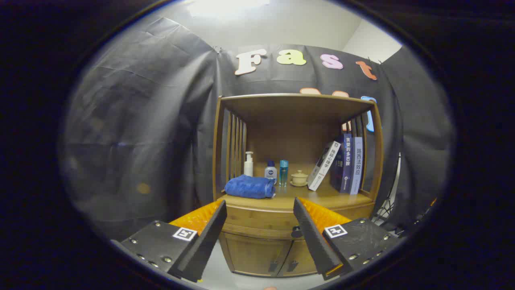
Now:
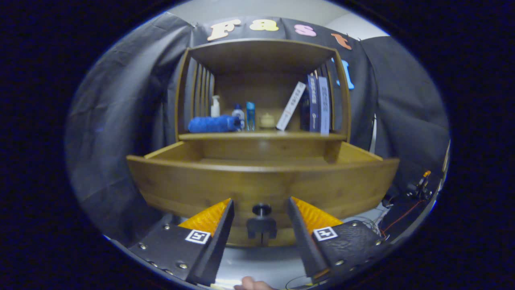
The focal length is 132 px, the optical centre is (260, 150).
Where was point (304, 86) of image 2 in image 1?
[339, 145]
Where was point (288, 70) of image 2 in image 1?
[320, 120]
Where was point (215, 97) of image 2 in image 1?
[248, 153]
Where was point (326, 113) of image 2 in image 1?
[358, 176]
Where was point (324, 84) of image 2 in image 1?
[359, 145]
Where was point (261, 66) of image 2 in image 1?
[295, 117]
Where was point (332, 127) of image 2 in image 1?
[361, 187]
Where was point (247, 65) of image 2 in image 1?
[281, 116]
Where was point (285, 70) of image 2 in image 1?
[318, 120]
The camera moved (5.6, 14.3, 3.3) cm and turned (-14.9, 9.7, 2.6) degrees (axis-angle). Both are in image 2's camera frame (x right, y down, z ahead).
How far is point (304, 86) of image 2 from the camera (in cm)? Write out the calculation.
Match in image 1: (339, 145)
Lens distortion: too large to triangulate
Depth by eye ≈ 50.5 cm
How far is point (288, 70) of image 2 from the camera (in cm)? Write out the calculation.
Match in image 1: (320, 120)
Lens distortion: too large to triangulate
Depth by eye ≈ 58.9 cm
